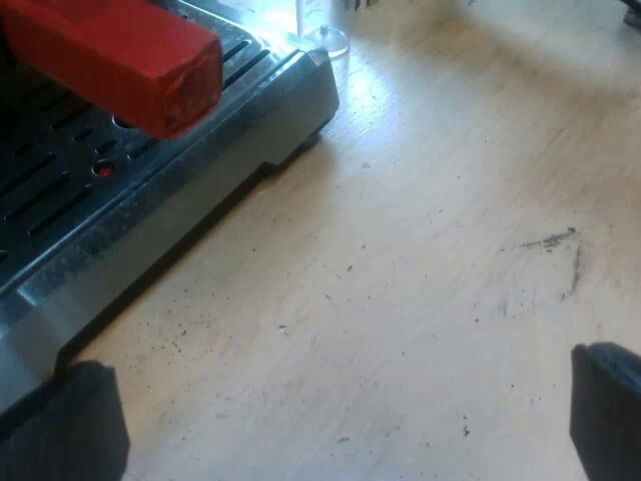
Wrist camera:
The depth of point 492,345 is 12.2 inches.
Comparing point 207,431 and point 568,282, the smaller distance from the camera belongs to point 207,431.
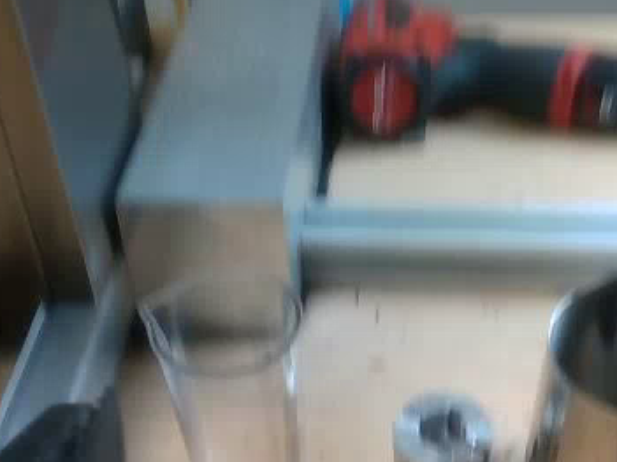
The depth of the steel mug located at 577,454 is 15.0 inches.
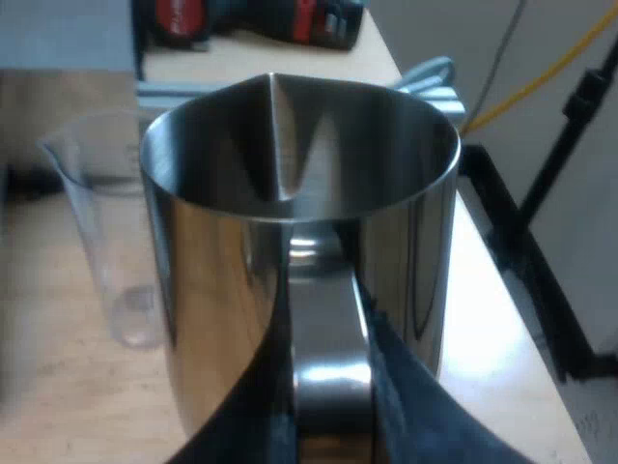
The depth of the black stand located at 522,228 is 32.2 inches.
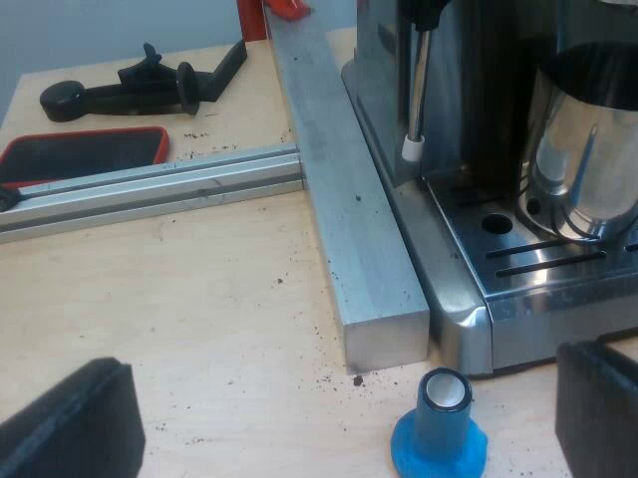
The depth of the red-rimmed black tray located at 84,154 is 21.1 inches.
